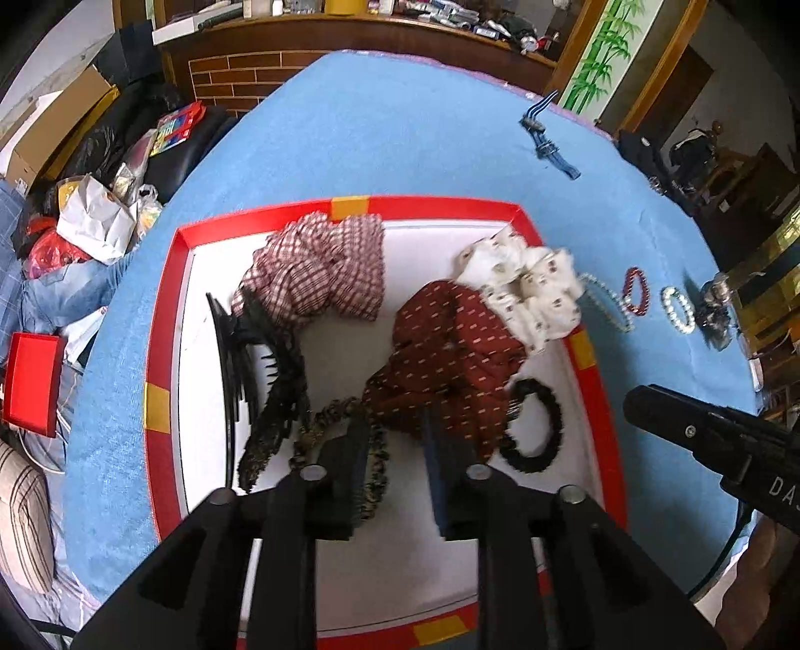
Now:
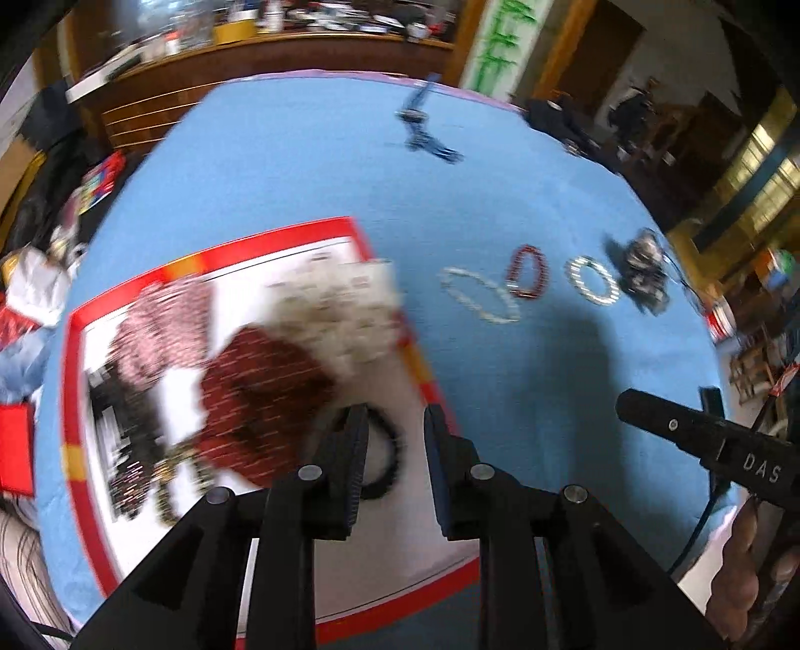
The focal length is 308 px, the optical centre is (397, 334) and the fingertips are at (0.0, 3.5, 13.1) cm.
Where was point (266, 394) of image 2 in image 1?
[477, 353]
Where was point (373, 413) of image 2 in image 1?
[539, 390]
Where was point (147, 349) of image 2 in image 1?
[306, 283]
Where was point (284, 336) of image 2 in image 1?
[486, 300]
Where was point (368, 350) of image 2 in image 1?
[557, 329]
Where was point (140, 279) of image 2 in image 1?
[284, 209]
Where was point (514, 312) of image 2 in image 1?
[629, 323]
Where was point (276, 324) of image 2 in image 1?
[479, 287]
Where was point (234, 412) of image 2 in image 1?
[443, 367]
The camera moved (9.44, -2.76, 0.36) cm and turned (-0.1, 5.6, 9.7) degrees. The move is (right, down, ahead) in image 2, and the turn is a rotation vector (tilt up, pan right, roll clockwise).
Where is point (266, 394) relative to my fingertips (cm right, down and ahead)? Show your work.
Match in image 1: (477, 353)
Lens distortion: small
Corrected for the turn = (477, 353) rotated by (0.1, -5.6, -9.7) degrees = (448, 341)
Parallax in x = 448 - 266 = 182 px
Pixels from centre = 448 - 397 = 51 px
Depth = (focal length * move right - pixels from centre * move ahead) / parallax = (308 * 9.44 - 51 * 0.36) / 182 = (2907.52 - 18.36) / 182 = 2889.16 / 182 = 15.9 cm
Right of the camera ~ -7.3 cm
Down from the camera ~ 3.4 cm
From the fingertips = (right, down, depth) - fingertips = (-7.3, 3.4, 15.9) - (0.0, 3.5, 13.1) = (-7.3, -0.1, 2.8) cm
Between the fingers? no
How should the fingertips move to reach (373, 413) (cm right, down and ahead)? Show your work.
Match in image 1: (539, 390)
Lens distortion: too large to triangulate
Estimated depth ~ 18.7 cm
Right of the camera = (x - centre x) * depth / focal length = (373 - 397) * 18.7 / 308 = -1.5 cm
Down from the camera = (y - centre y) * depth / focal length = (413 - 334) * 18.7 / 308 = 4.8 cm
From the fingertips = (right, down, depth) - fingertips = (-1.5, 4.8, 18.7) - (0.0, 3.5, 13.1) = (-1.5, 1.3, 5.6) cm
Between the fingers? no
